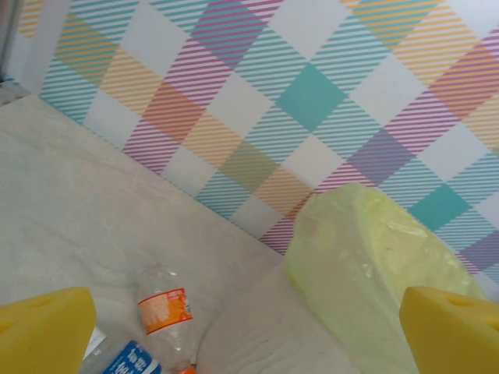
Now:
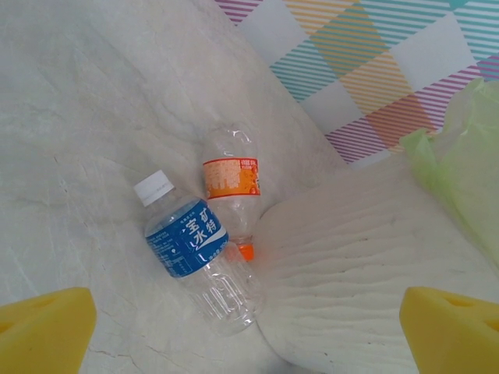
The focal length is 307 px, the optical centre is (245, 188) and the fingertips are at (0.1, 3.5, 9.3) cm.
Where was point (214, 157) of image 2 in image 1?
[144, 296]
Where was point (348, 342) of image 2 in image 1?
out of view
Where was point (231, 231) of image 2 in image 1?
[167, 360]
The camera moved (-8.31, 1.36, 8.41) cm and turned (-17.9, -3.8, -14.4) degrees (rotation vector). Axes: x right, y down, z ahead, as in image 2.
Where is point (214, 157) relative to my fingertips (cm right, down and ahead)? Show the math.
In image 1: (144, 296)
Lens distortion: small
Corrected for the turn = (144, 296) rotated by (17.9, 3.8, 14.4) degrees = (160, 172)
Shift in x = 160 - 214 = -54 px
Pixels from centre = 160 - 245 = -85 px
Depth = (focal length * move right - pixels from centre * move ahead) / shift = (307 * (-8.31) - (-85) * 8.41) / (-54) = (-2551.17 - (-714.85)) / (-54) = -1836.32 / (-54) = 34.0 cm
Right of the camera = (x - centre x) * depth / focal length = (214 - 245) * 34.0 / 307 = -3.4 cm
Down from the camera = (y - centre y) * depth / focal length = (157 - 188) * 34.0 / 307 = -3.4 cm
From the fingertips = (right, down, depth) - fingertips = (-3.4, -3.4, 34.0) - (0.1, 3.5, 9.3) = (-3.5, -6.9, 24.7) cm
Is that point where the fingertips would close? no
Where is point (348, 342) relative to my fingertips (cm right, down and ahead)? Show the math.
In image 1: out of view, so can't triangulate
Depth by eye: about 26.6 cm
Right of the camera: about 9.0 cm
Down from the camera: about 13.5 cm
From the fingertips = (right, down, depth) - fingertips = (9.0, 13.5, 26.6) - (0.1, 3.5, 9.3) = (8.9, 10.0, 17.3) cm
Is that point where the fingertips would close? no
